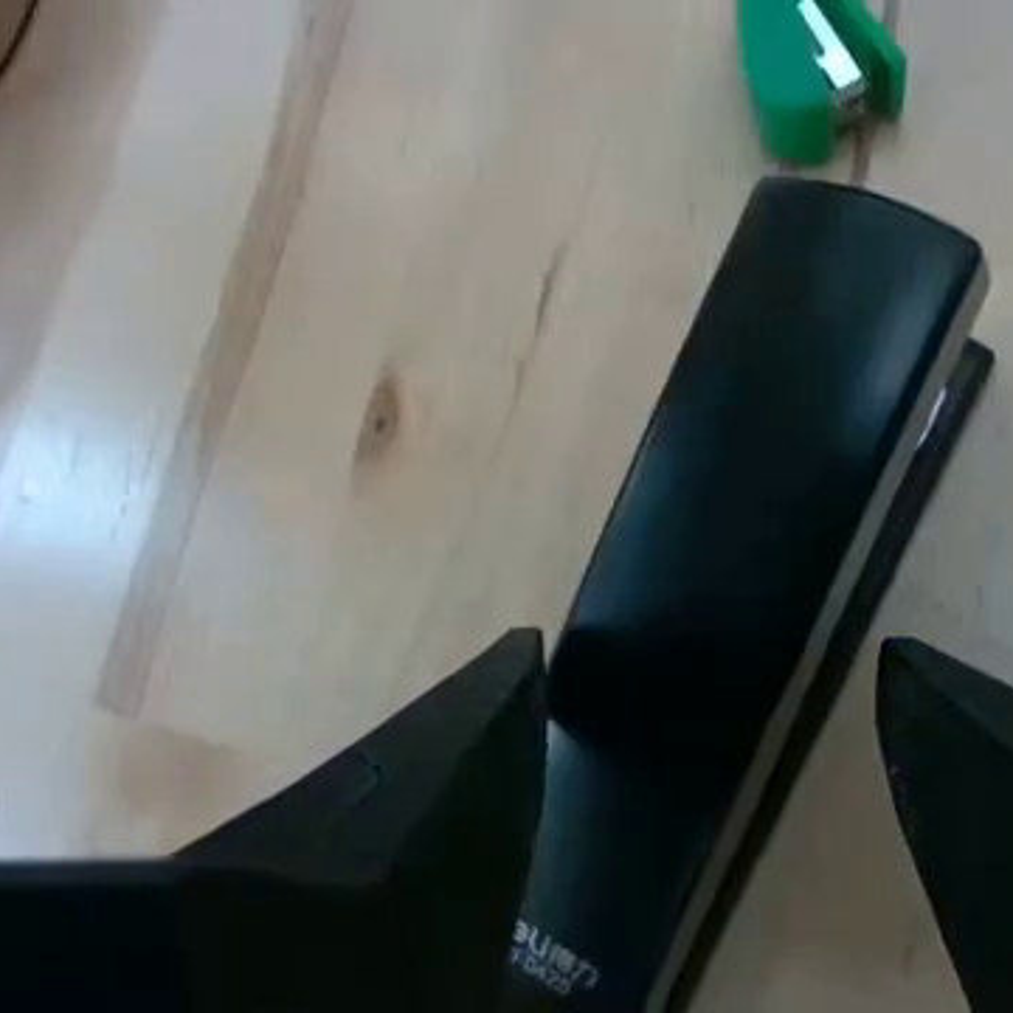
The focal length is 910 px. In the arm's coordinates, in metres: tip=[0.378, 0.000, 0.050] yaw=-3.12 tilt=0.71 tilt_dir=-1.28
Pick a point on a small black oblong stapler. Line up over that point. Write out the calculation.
Small black oblong stapler: pixel (752, 550)
Where the gripper would land: (718, 675)
Gap right in the image ≈ 0.005 m
Gap up in the image ≈ 0.014 m
Image right, in the arm's axes = (cos(yaw), sin(yaw)) = (cos(-3.12), sin(-3.12)) = (-1.000, -0.022)
Image up, in the arm's axes = (-sin(yaw), cos(yaw)) = (0.022, -1.000)
Move = gap right × image right + gap up × image up = 0.005 × (-1.000, -0.022) + 0.014 × (0.022, -1.000) = (-0.005, -0.014) m
Goal = tip + move = (0.378, 0.000) + (-0.005, -0.014) = (0.373, -0.014) m
Length of the move = √((-0.005)² + (-0.014)²) = 0.015 m
Lined up already (within 0.02 m)? 0.015 < 0.02, so yes
